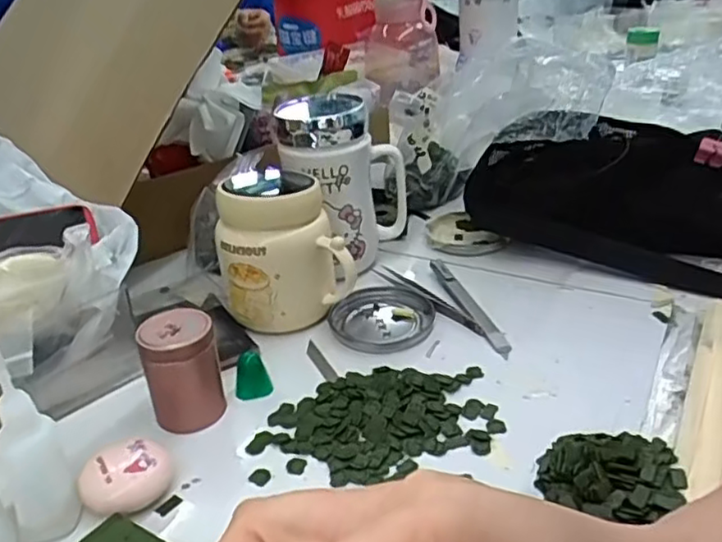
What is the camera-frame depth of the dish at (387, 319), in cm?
50.9
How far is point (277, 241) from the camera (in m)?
0.463
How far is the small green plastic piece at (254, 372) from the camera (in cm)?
43.6
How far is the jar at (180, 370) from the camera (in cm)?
41.1
